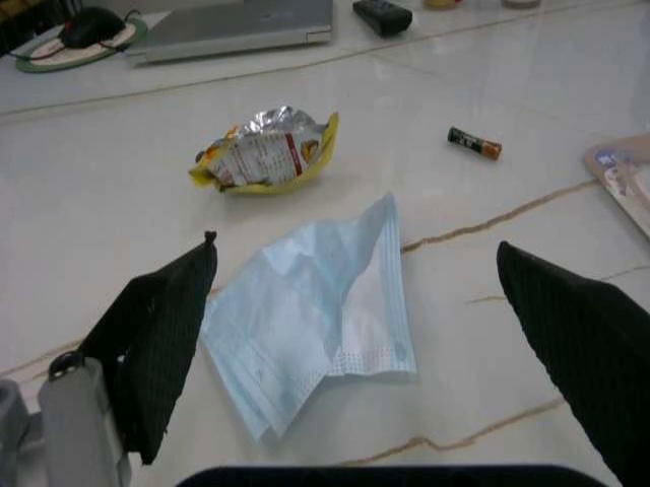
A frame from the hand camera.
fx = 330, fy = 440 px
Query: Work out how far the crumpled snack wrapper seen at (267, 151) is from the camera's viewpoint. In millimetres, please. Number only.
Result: 245
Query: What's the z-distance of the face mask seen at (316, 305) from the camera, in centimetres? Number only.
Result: 19.2
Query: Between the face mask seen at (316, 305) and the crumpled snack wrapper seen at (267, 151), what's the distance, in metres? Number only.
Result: 0.102
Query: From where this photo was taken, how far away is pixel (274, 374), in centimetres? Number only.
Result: 17.4
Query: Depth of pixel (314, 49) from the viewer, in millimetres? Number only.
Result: 466
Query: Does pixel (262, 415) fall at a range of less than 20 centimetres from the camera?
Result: yep
